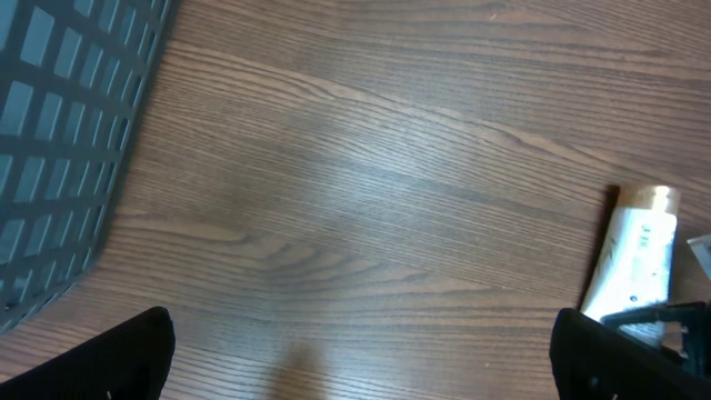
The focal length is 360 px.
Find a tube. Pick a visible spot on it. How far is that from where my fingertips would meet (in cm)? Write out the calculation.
Where the fingertips would meet: at (353, 328), depth ≈ 9.5 cm
Tube: at (630, 276), depth ≈ 34.5 cm
Ahead = object depth - fingertip depth = 34.5 - 9.5 = 25.0 cm
Right of the fingertips ≈ 26.6 cm
Down from the fingertips ≈ 3.9 cm
Total distance = √(ahead² + right² + down²) = √(25.0² + 26.6² + 3.9²) = 36.7 cm
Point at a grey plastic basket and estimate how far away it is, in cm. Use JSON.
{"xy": [82, 46], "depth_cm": 20.2}
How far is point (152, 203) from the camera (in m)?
0.335
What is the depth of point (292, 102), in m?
0.343
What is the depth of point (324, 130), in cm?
34.6
